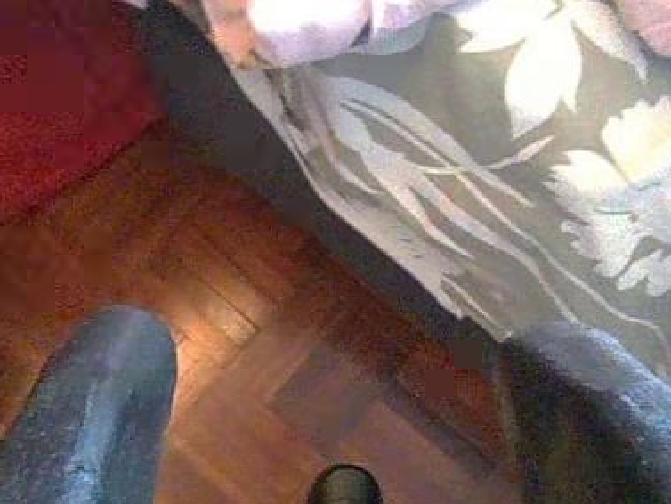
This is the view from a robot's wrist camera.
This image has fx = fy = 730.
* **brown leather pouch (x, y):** Not in view
* **the spot at pixel column 590, row 72/the spot at pixel column 449, row 462 farther from lens:** The spot at pixel column 449, row 462
* **pixel of the wood floor:** column 212, row 349
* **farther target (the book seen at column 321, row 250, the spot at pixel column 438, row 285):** Not in view
